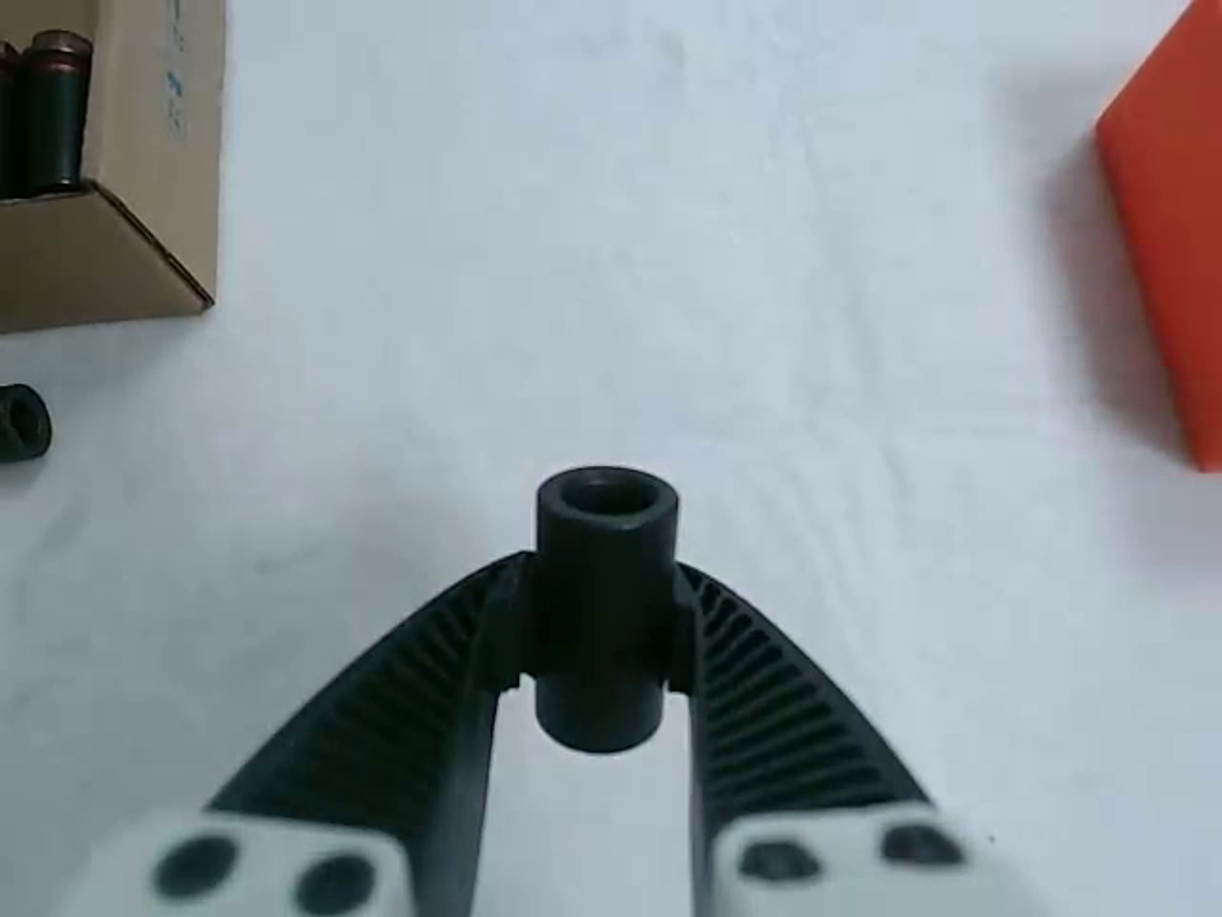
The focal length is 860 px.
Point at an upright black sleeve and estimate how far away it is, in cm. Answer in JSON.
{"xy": [606, 526], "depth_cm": 11.9}
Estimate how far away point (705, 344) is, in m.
0.213
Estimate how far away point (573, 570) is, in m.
0.122
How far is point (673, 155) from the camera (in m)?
0.229
